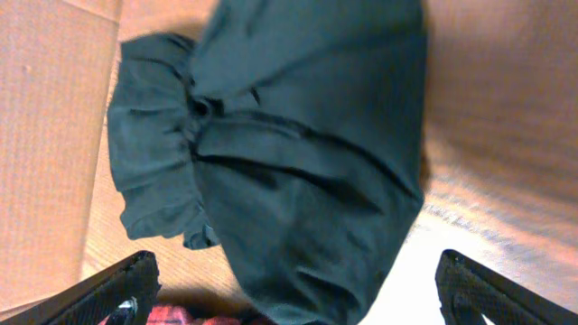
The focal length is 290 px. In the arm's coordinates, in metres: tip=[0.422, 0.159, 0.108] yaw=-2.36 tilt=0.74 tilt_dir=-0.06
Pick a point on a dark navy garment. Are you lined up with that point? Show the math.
Dark navy garment: at (265, 117)
Going straight down, the gripper lands at: (357, 236)
Offset right in the image ≈ -0.062 m
Offset up in the image ≈ 0.070 m
Image right, in the arm's axes = (cos(yaw), sin(yaw)) = (cos(-2.36), sin(-2.36)) = (-0.710, -0.704)
Image up, in the arm's axes = (-sin(yaw), cos(yaw)) = (0.704, -0.710)
Move = offset right · image right + offset up · image up = -0.062 · (-0.710, -0.704) + 0.070 · (0.704, -0.710) = (0.093, -0.006) m
Goal = tip + move = (0.422, 0.159) + (0.093, -0.006) = (0.515, 0.153) m
Length of the move = √(0.093² + (-0.006)²) = 0.093 m
Lined up (within 0.02 m)? 0.093 ≥ 0.02, so no
